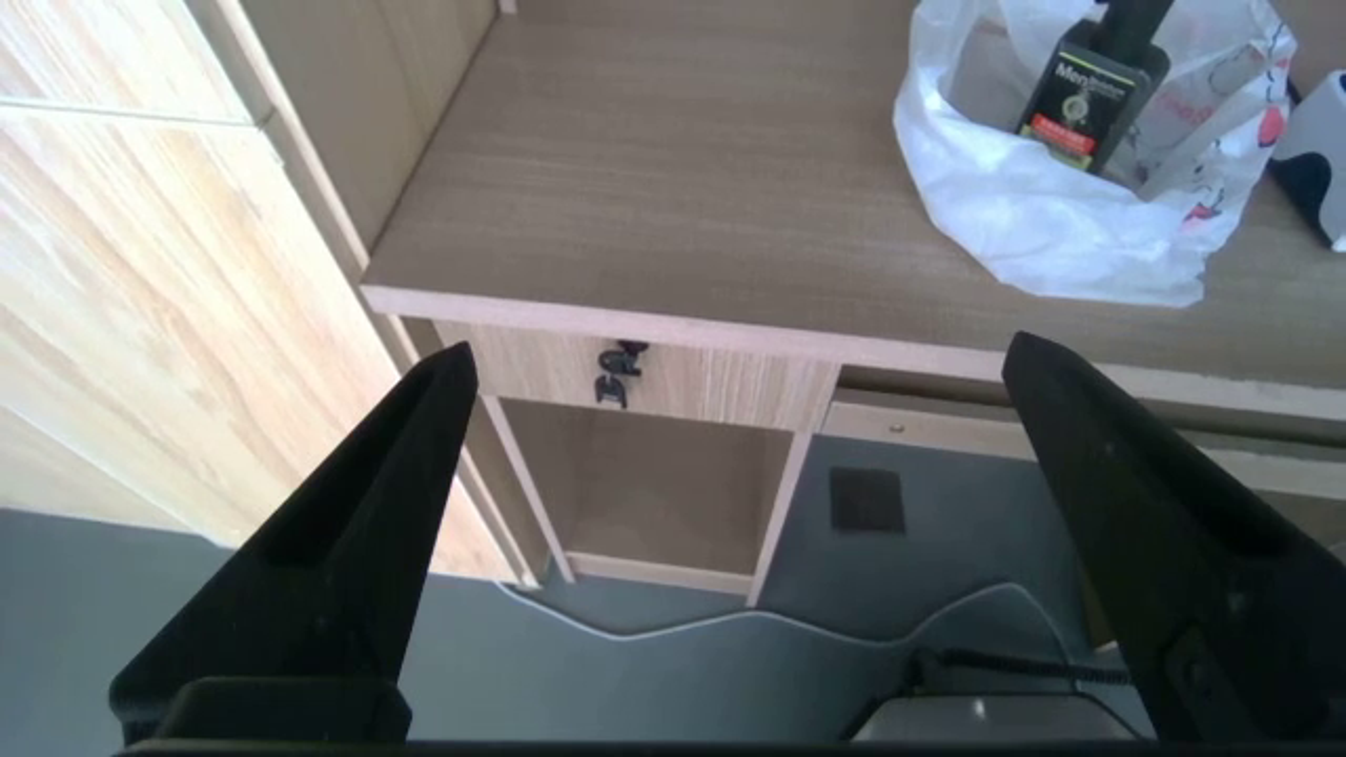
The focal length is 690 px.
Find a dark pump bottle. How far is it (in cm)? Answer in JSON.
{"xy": [1105, 72], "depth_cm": 42.4}
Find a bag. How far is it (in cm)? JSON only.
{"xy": [1077, 234], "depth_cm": 39.8}
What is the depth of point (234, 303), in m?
0.482
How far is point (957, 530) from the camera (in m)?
1.115
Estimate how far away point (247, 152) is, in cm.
36.5
